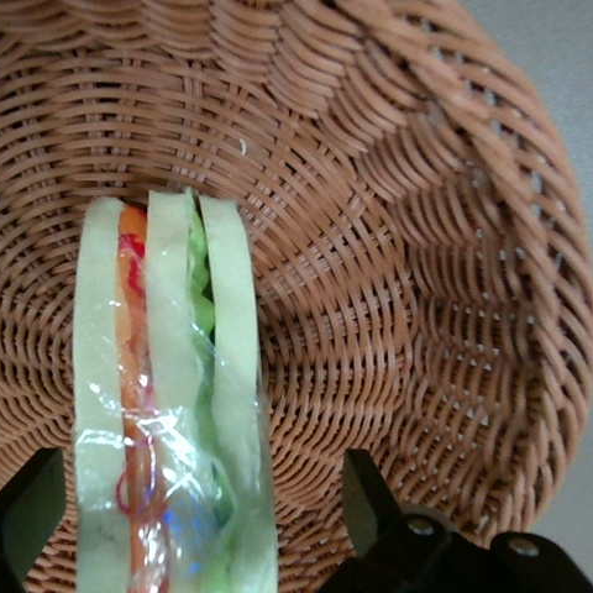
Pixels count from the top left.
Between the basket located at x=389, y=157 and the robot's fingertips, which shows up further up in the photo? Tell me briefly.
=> The basket located at x=389, y=157 is further up in the photo.
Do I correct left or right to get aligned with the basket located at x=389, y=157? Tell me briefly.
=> Right.
